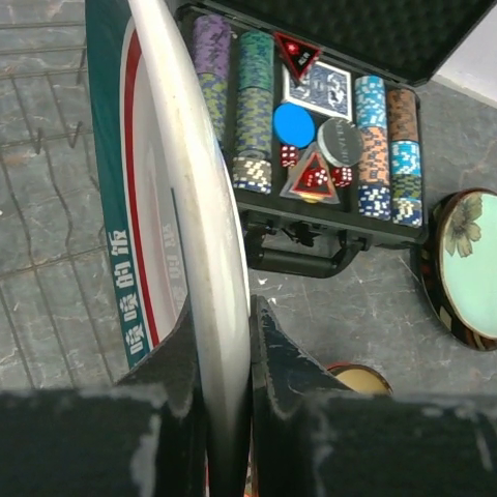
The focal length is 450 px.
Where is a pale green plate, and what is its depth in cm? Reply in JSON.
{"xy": [490, 268], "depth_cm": 61.4}
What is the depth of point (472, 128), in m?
0.710
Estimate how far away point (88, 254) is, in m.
0.419
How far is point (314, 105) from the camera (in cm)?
49.1
